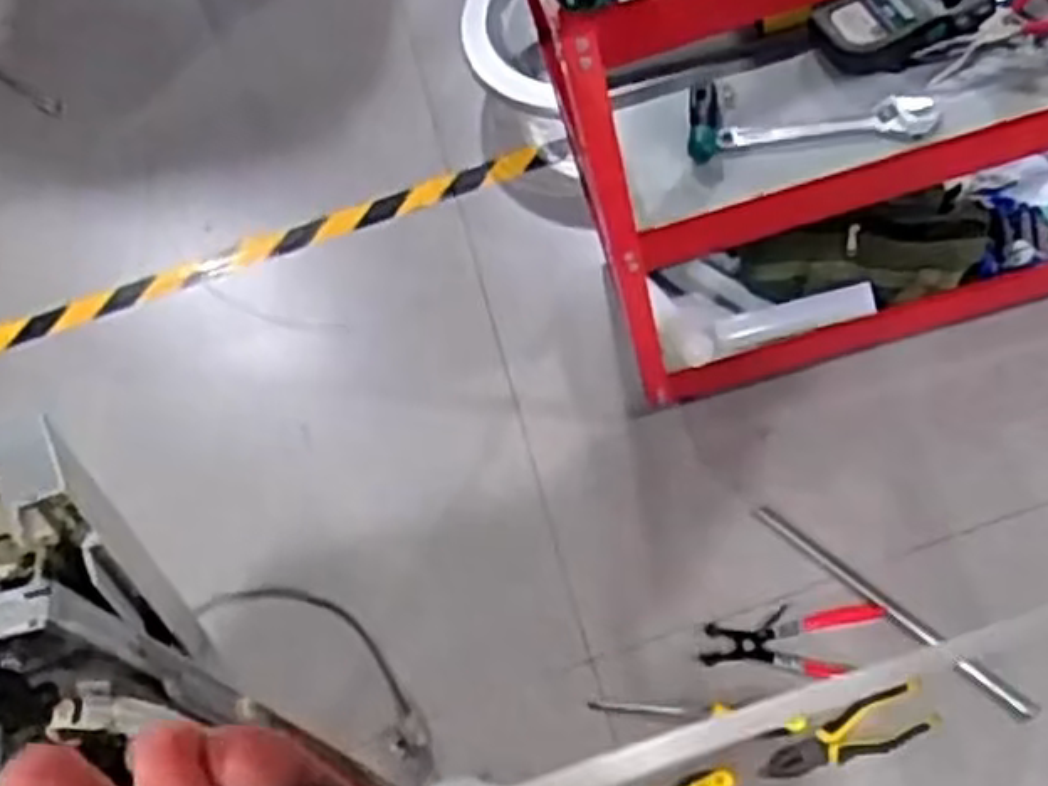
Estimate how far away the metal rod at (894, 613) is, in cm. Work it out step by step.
Edge pixels: (758, 507), (1033, 716)
Physical span parallel to the image plane ≈ 40.2 cm
Span in the image = √((1033 − 758)² + (716 − 507)²) = 345 px
Focal length ≈ 1110 px
Depth = focal length × physical span / span in the image = 1110 × 40.2 / 345 = 129.3 cm
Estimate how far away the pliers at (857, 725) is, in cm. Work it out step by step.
Edge pixels: (760, 774), (914, 708)
Physical span parallel to the image plane ≈ 18.3 cm
Span in the image = √((914 − 760)² + (774 − 708)²) = 168 px
Depth = focal length × physical span / span in the image = 1110 × 18.3 / 168 = 120.9 cm
